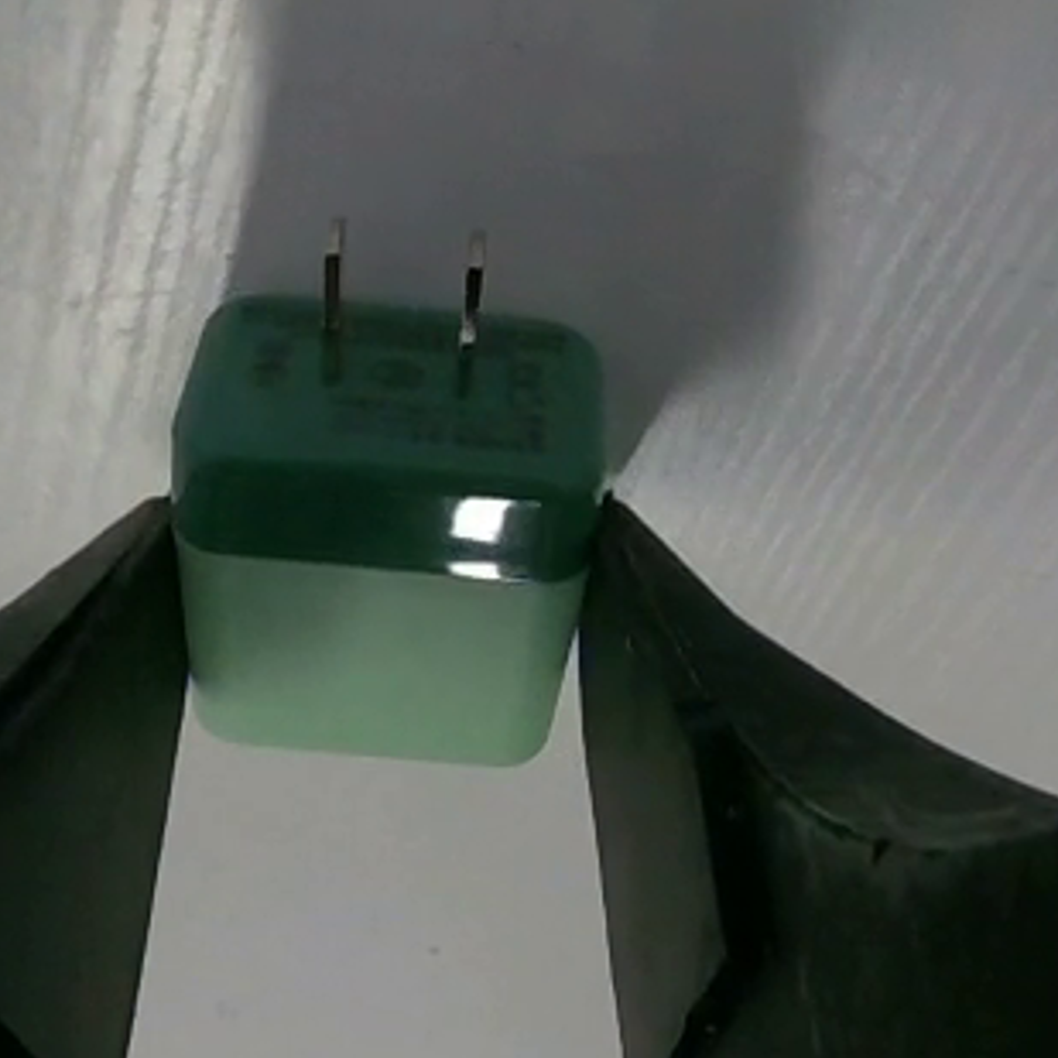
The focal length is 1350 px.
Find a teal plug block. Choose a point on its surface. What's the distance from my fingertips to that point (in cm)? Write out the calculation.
Where the fingertips would meet: at (382, 533), depth ≈ 14.9 cm
Teal plug block: at (385, 484), depth ≈ 12.2 cm
Forward = object depth − fingertip depth = 12.2 − 14.9 = -2.7 cm
Right of the fingertips ≈ 0.1 cm
Down from the fingertips ≈ -0.8 cm
Distance = √(forward² + right² + down²) = √((-2.7)² + 0.1² + (-0.8)²) = 2.8 cm
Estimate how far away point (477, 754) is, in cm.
14.5
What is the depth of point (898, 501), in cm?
15.2
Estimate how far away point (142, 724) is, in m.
0.119
